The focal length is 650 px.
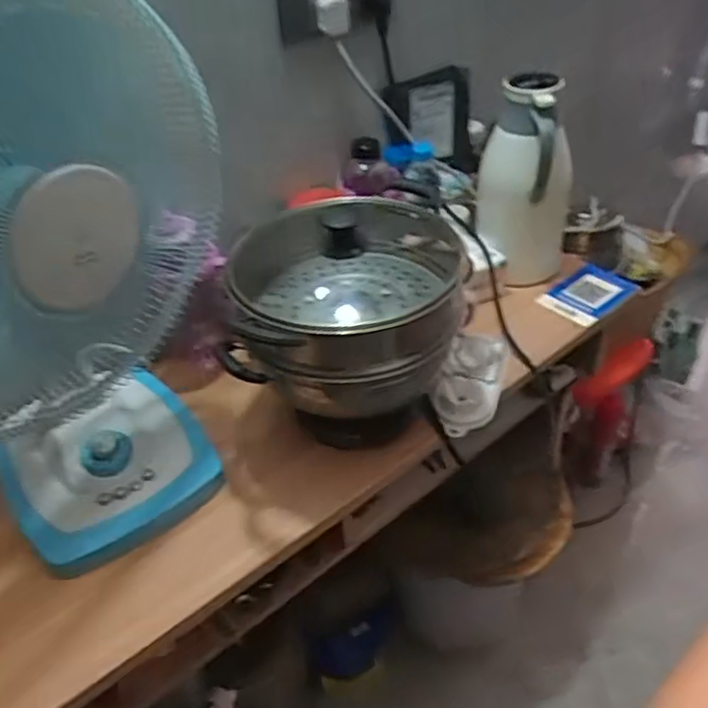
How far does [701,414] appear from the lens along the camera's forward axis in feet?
6.958

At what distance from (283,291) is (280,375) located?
0.475 feet

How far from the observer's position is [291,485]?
2.575 feet

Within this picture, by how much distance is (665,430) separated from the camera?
6.959ft

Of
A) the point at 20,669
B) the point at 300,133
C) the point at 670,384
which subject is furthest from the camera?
the point at 670,384

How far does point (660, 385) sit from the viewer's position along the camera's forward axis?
5.461 ft

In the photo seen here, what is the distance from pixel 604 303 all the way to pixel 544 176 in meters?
0.234

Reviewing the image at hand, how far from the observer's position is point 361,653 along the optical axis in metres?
1.248

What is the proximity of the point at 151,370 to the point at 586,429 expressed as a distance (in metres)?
1.017

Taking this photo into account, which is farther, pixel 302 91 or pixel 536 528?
pixel 536 528

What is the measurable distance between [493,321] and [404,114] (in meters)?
0.357

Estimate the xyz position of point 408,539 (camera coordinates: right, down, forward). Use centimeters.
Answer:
(9.3, 31.8, 111.3)

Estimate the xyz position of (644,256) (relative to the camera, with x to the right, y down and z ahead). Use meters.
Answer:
(0.606, -0.204, 1.351)

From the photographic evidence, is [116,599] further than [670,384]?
No

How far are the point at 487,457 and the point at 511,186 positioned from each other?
466 mm

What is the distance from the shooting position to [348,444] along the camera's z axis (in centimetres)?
81.4

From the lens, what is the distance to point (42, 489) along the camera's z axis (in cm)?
75.1

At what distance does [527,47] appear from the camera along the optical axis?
4.090 feet

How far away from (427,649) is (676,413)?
1296 millimetres

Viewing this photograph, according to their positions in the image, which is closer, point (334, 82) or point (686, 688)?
point (686, 688)

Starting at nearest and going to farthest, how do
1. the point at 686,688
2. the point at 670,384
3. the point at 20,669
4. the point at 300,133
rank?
the point at 686,688 < the point at 20,669 < the point at 300,133 < the point at 670,384

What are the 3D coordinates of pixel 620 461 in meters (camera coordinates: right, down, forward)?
(0.653, 0.264, 1.586)

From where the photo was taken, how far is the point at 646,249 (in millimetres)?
1345
